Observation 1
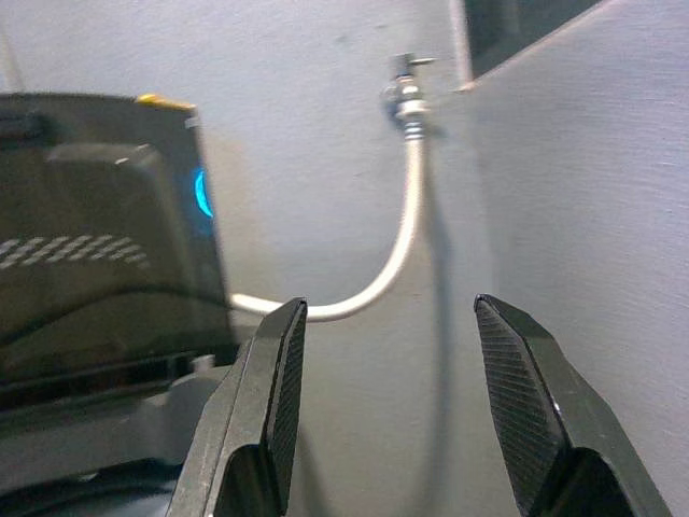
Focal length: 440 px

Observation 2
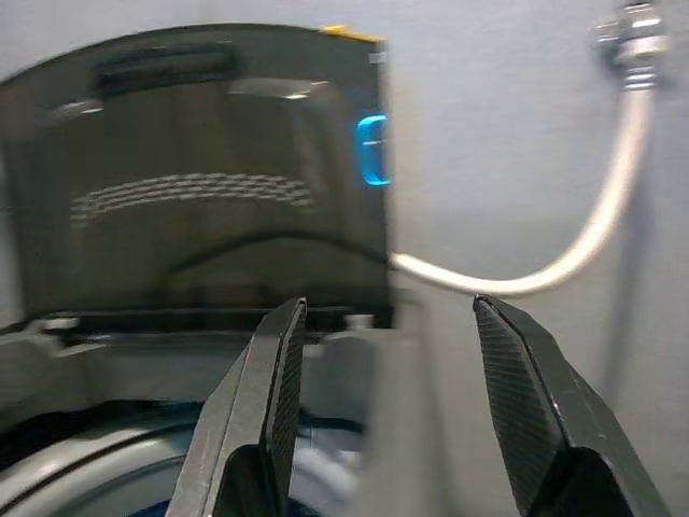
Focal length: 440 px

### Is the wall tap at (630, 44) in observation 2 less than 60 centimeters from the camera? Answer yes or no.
Yes.

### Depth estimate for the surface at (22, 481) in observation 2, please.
Approximately 45.3 centimeters.

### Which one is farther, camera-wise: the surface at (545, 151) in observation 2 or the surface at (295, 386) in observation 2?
The surface at (545, 151) in observation 2.

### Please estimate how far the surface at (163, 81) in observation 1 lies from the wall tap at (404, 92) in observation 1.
Approximately 30.7 centimeters.

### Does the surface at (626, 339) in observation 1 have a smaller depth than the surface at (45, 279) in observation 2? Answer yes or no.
Yes.

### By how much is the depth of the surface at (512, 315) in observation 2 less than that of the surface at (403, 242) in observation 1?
41.0 centimeters.

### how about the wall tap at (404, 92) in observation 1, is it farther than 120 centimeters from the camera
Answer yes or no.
No.

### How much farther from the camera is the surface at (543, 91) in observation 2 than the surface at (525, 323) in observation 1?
41.3 centimeters.

